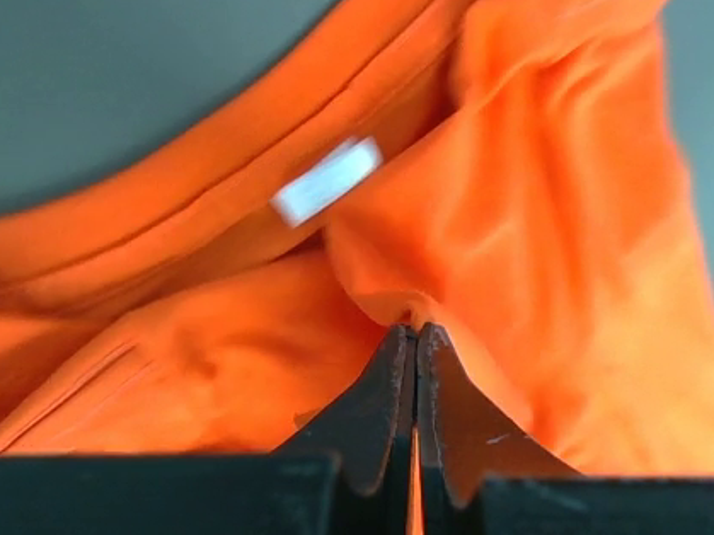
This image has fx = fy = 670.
For this image, determine the depth of the white label at 328,179. No need to be exact. 17 cm.
Is it the point at 195,123 or the point at 692,166 that's closer to the camera? The point at 195,123.
Camera-to-point at 11,109 range? No need to be exact. 14 cm.
Work out how far the point at 639,321 is from the camera's viewpoint. No need to be exact. 26 cm.
Where along the depth axis is the point at 224,116, counting from the camera? No need to be exact. 16 cm.
what depth is the point at 14,126 at
No need to be exact. 14 cm.
Is the point at 585,57 less than 30 cm out from the lens? Write 1 for yes and 0 for no. 1
